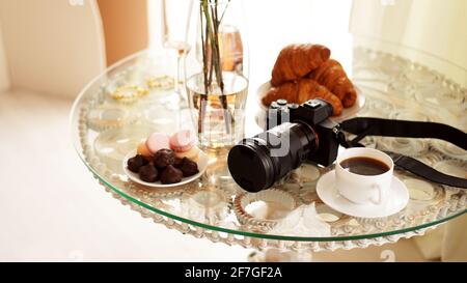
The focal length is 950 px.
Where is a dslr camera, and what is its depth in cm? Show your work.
Pixel: (285, 144)
Endpoints: (232, 176), (332, 111)
Size in the image = √((332 - 232)² + (176 - 111)²) = 119 px
Actual size ≈ 19.3 cm
Distance = focal length · actual size / size in the image = 950 · 19.3 / 119 = 154.1 cm
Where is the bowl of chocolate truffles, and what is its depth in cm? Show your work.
Pixel: (166, 160)
Endpoints: (124, 167), (205, 154)
Size in the image = √((205 - 124)² + (167 - 154)²) = 82 px
Actual size ≈ 13.8 cm
Distance = focal length · actual size / size in the image = 950 · 13.8 / 82 = 159.9 cm
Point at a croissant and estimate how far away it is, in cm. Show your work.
Pixel: (303, 94)
Endpoints: (266, 93), (339, 100)
Size in the image = √((339 - 266)² + (100 - 93)²) = 73 px
Actual size ≈ 13.6 cm
Distance = focal length · actual size / size in the image = 950 · 13.6 / 73 = 177.0 cm
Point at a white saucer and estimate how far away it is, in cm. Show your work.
Pixel: (362, 209)
Endpoints: (318, 194), (406, 204)
Size in the image = √((406 - 318)² + (204 - 194)²) = 89 px
Actual size ≈ 14.1 cm
Distance = focal length · actual size / size in the image = 950 · 14.1 / 89 = 150.5 cm
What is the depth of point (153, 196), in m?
1.53
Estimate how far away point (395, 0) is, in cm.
216.1
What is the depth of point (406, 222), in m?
1.47
